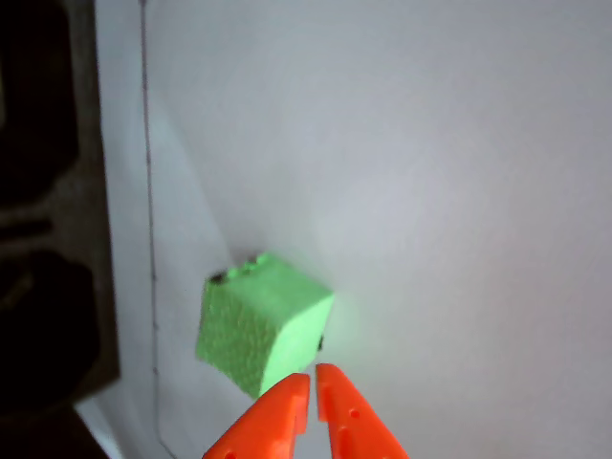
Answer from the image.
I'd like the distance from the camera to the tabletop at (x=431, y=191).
89 mm

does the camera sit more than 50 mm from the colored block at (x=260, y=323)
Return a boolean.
true

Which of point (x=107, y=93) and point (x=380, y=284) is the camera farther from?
point (x=107, y=93)

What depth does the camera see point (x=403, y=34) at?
84 mm

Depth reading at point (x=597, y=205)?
70 mm

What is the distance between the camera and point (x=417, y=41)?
83 mm

